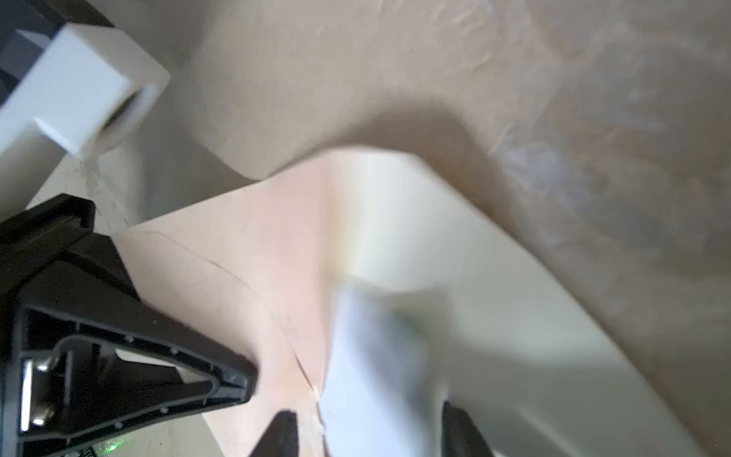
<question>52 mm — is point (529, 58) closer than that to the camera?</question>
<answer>no</answer>
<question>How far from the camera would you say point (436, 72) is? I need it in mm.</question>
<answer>roughly 88 mm</answer>
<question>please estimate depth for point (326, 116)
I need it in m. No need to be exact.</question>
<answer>roughly 0.11 m</answer>
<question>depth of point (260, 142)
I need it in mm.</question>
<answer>roughly 134 mm</answer>
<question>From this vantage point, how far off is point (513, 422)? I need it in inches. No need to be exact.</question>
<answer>roughly 4 in</answer>
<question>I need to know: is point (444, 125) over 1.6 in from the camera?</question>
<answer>yes</answer>
